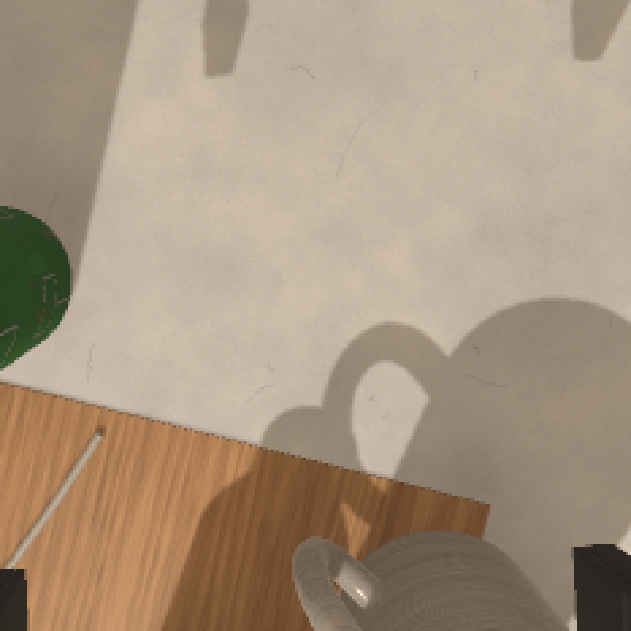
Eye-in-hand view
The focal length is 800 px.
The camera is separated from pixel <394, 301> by 28.9 cm.
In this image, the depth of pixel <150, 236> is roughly 27.7 cm.
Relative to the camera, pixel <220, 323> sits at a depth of 28.4 cm.
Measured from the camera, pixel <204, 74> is 27.1 cm away.
